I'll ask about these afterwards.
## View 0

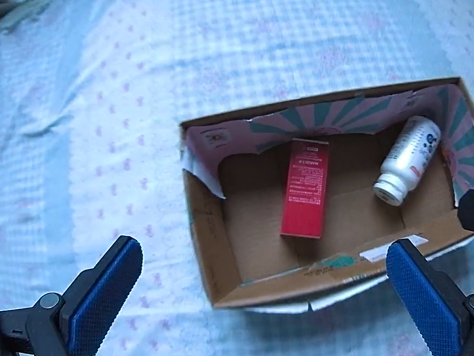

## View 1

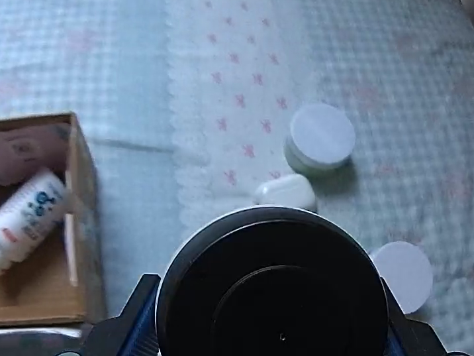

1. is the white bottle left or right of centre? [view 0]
Right.
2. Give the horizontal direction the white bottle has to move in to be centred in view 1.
Right.
